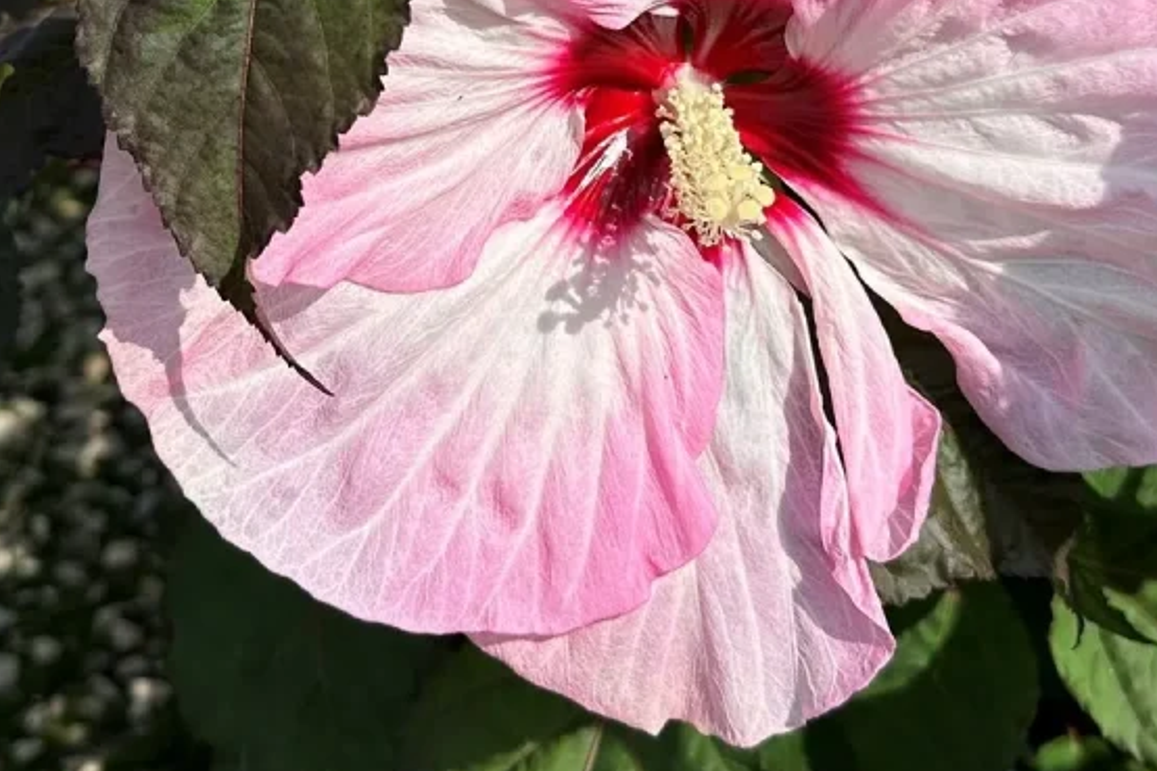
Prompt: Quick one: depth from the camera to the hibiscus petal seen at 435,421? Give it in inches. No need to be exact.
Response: Somewhere near 19 in.

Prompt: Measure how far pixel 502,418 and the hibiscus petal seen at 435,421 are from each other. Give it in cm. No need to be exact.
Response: approx 1 cm

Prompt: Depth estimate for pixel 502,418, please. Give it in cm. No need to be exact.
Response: 48 cm from the camera.

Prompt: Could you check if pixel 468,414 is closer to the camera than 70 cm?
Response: Yes.

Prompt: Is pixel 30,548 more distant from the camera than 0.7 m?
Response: Yes.

